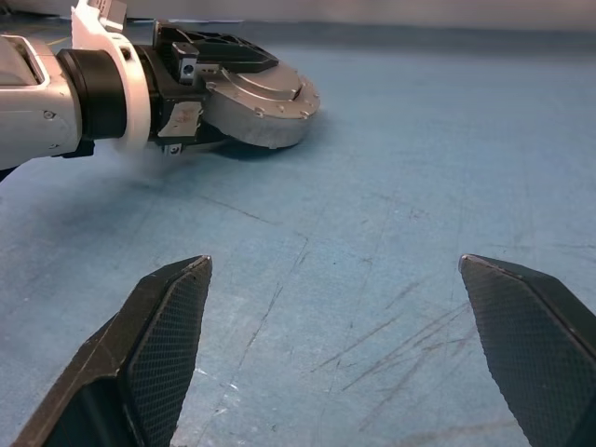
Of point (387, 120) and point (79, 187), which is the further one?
point (387, 120)

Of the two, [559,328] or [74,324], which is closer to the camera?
[559,328]

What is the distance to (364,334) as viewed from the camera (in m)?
0.159

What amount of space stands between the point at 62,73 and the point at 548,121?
1.152 feet

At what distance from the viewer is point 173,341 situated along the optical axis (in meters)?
0.077

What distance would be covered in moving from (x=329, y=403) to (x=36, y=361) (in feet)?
0.414

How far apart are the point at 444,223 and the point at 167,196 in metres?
0.174

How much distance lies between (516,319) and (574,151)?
25.5 centimetres

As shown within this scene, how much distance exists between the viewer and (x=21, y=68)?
18.0 centimetres

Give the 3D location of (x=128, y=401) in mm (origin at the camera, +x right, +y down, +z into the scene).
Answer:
(-28, 30, 60)

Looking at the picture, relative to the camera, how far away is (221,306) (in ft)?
0.574

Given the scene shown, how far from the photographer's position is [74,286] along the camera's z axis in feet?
0.620

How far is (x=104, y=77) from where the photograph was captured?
202mm

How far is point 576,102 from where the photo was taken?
32.8 cm

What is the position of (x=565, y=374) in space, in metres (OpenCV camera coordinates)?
(0.048, 0.027, 0.065)

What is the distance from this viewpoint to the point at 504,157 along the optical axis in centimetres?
26.2

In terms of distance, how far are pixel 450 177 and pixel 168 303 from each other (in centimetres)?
22.0

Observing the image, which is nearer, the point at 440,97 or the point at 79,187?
the point at 79,187

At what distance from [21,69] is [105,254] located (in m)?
0.102

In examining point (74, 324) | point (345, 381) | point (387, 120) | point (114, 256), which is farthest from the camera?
point (387, 120)

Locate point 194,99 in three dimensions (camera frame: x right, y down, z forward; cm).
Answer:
(-6.2, -7.7, 22.7)

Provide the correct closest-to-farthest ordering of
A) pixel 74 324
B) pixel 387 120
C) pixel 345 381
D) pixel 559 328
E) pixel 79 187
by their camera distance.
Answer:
1. pixel 559 328
2. pixel 345 381
3. pixel 74 324
4. pixel 79 187
5. pixel 387 120

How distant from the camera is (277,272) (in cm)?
19.0
